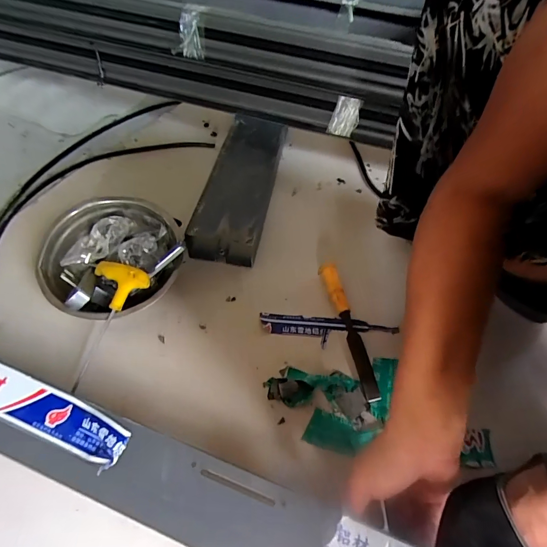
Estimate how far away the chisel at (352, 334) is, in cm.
48.9
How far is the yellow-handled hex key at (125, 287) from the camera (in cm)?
45.2
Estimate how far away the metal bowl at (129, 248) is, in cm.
49.7
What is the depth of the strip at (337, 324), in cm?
49.3
